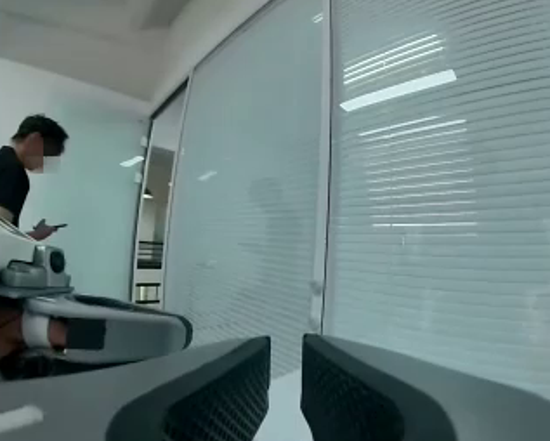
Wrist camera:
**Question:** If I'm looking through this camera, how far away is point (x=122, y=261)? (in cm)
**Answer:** 249 cm

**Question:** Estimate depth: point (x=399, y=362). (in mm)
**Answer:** 73 mm

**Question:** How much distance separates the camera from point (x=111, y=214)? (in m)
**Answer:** 2.45 m

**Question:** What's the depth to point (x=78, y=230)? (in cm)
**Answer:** 224 cm

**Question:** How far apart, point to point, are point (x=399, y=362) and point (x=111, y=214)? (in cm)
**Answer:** 292 cm

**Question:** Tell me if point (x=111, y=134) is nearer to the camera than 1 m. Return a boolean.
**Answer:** false

